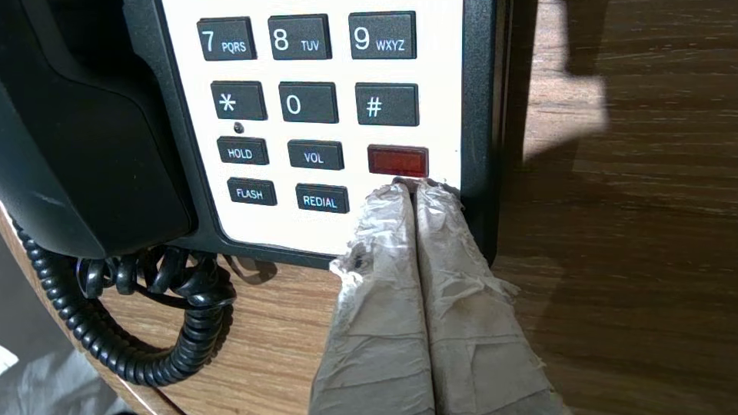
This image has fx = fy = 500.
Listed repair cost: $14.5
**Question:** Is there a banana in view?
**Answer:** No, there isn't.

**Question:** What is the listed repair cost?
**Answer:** $14.5

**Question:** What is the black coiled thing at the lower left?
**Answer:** It is a coiled telephone cord.

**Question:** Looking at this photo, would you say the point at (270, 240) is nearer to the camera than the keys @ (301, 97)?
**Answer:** no

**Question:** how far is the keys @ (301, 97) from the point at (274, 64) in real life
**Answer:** approx. 0.010 metres

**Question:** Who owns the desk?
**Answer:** Can't tell from the photo.

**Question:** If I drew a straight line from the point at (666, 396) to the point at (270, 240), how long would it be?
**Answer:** approx. 0.137 metres

